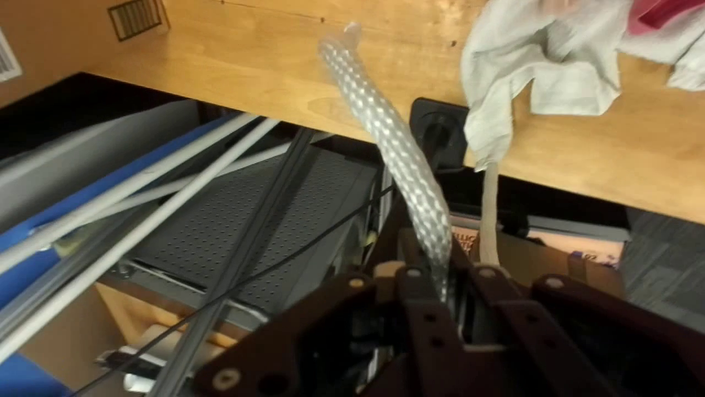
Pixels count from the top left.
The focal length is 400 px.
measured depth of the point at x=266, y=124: 46.9 inches.
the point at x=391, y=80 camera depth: 19.3 inches.
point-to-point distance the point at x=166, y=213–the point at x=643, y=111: 40.6 inches.
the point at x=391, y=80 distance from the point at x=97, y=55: 13.6 inches.
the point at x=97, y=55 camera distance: 18.5 inches.
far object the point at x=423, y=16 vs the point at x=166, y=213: The point at x=166, y=213.
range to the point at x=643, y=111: 16.3 inches.
